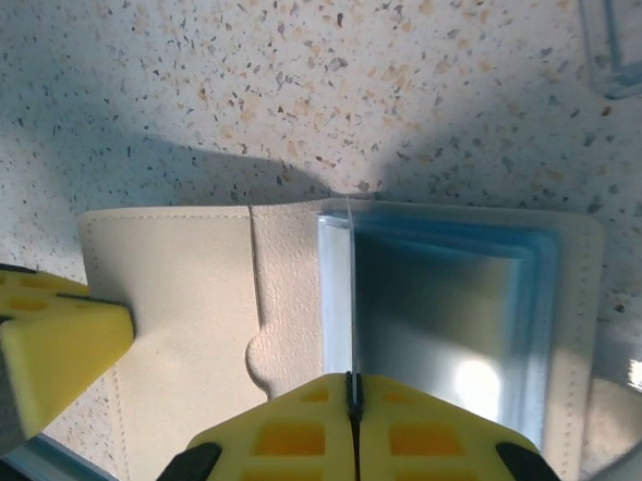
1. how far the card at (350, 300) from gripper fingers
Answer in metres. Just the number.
0.04
